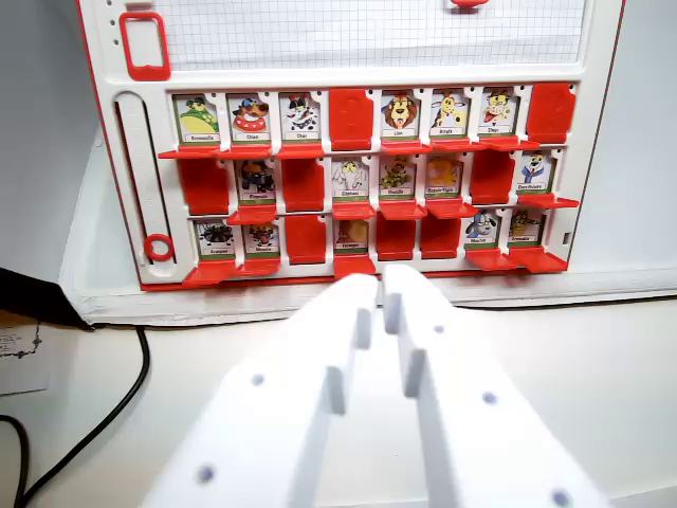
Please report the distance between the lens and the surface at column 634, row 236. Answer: 0.307 m
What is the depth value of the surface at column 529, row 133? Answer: 0.237 m
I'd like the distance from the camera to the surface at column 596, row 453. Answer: 0.235 m
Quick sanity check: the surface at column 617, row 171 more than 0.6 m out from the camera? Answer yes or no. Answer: no
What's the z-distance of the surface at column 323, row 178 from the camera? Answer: 0.239 m
